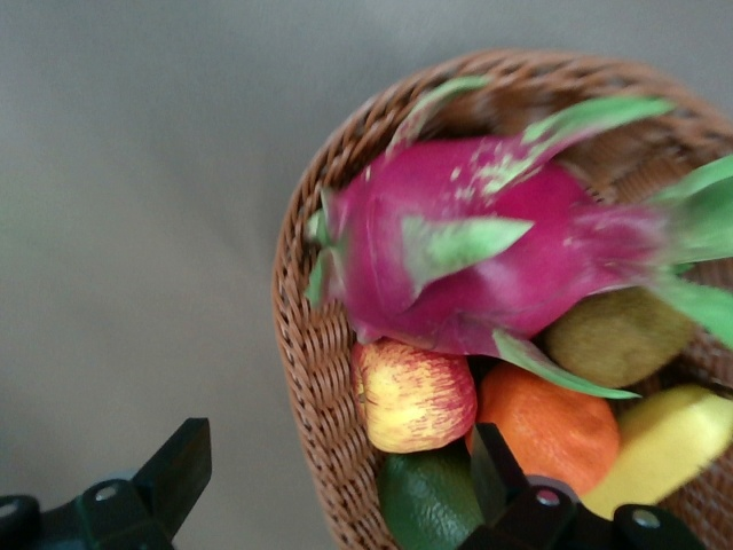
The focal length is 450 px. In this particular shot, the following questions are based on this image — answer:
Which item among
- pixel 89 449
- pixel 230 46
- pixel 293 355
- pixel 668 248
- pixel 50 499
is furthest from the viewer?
pixel 50 499

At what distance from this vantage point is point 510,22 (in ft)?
0.79

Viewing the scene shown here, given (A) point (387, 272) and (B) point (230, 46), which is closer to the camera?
(A) point (387, 272)

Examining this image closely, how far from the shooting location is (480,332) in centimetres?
17.0

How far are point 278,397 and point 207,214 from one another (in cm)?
14.2

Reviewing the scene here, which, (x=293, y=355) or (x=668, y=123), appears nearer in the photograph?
(x=668, y=123)

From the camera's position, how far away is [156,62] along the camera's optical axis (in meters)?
0.29

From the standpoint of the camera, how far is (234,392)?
1.115 ft

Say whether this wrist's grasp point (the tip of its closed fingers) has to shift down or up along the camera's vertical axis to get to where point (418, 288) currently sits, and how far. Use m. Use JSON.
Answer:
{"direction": "up", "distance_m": 0.059}

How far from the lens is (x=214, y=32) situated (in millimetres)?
281

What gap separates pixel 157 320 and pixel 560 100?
0.31 meters

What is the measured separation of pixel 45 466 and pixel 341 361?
339 millimetres

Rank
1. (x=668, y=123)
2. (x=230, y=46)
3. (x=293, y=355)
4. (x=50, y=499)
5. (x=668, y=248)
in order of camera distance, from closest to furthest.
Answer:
(x=668, y=248) < (x=668, y=123) < (x=293, y=355) < (x=230, y=46) < (x=50, y=499)

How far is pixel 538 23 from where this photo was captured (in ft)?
0.78

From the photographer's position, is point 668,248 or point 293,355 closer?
point 668,248

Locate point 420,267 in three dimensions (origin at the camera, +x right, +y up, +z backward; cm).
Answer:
(1.8, 0.4, -15.6)

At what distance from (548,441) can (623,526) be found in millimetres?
124

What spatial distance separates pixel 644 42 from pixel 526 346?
0.584 ft

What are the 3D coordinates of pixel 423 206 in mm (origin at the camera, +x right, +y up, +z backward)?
(20, 27, -165)

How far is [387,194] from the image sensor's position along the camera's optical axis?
0.574ft

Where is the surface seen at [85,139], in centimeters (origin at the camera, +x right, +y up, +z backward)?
(-20.8, 10.3, -32.1)

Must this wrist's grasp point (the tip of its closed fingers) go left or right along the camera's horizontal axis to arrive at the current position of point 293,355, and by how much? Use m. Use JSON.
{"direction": "left", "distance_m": 0.032}

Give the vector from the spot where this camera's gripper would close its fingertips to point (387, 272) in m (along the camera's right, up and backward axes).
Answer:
(0.017, 0.065, -0.006)

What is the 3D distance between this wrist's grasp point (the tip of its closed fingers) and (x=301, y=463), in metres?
0.20

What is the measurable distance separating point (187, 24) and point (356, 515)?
0.33 meters

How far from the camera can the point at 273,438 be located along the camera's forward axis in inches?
13.44

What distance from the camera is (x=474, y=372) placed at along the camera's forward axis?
0.25 m
